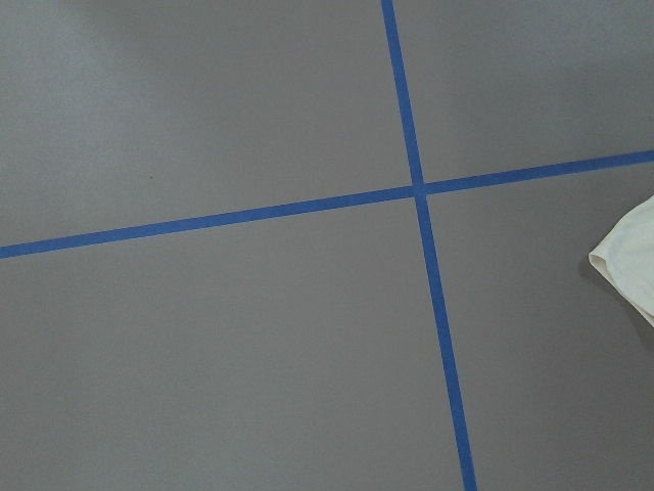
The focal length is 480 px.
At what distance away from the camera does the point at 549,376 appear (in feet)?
1.261

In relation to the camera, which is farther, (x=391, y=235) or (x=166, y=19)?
(x=166, y=19)

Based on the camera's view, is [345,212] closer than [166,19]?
Yes

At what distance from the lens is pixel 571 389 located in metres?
0.383

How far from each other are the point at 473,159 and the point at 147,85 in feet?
0.969

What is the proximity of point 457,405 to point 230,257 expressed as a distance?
0.732 ft

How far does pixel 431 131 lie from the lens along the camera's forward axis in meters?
0.412

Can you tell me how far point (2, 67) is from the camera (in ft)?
1.422

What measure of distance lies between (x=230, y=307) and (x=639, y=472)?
353mm

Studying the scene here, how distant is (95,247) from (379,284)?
246 mm

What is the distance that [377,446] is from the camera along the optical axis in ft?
1.255

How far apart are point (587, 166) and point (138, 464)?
44.9cm

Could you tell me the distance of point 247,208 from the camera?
16.12 inches

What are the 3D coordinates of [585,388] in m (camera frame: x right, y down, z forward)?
(0.208, 0.113, 0.382)

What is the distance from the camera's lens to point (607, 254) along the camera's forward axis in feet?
1.258

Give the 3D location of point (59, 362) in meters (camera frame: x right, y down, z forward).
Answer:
(-0.225, 0.096, 0.399)

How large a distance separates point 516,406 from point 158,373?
0.963 feet

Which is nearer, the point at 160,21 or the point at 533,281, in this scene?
the point at 533,281

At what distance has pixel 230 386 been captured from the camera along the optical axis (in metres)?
0.392

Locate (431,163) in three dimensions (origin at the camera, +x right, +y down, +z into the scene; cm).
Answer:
(9.0, -7.3, 40.9)

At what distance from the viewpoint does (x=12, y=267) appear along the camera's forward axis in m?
0.410
